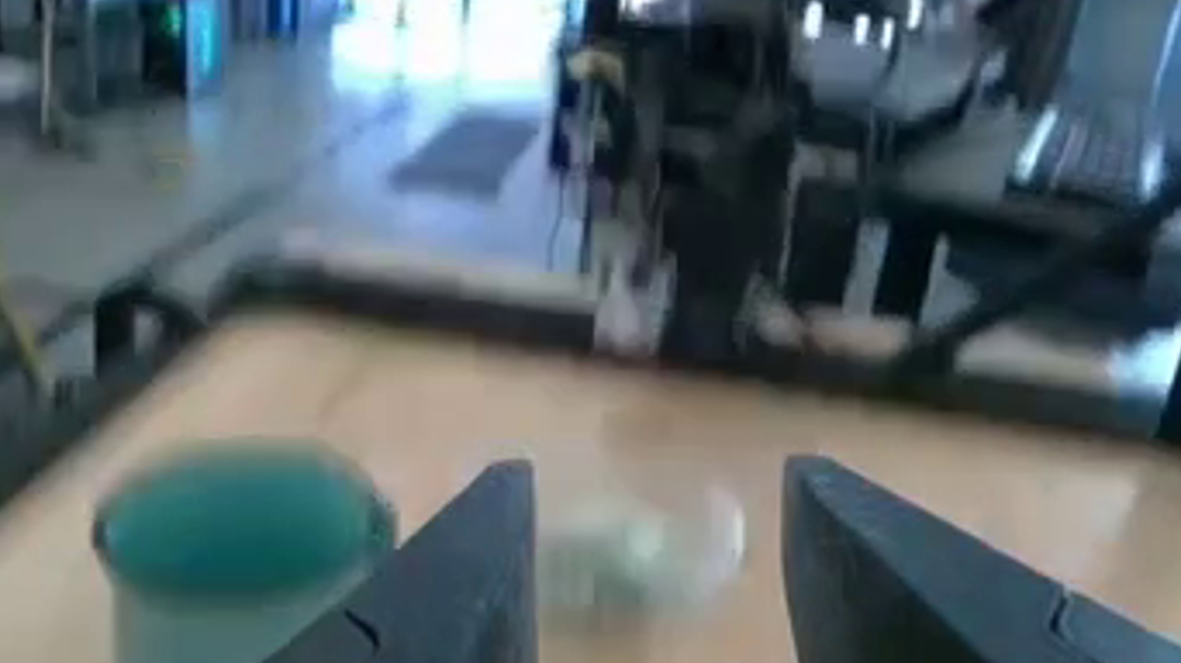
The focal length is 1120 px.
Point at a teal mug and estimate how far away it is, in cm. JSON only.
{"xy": [243, 533], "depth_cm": 49.4}
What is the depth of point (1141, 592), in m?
0.636
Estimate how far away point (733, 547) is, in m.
0.566
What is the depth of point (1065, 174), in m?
1.171
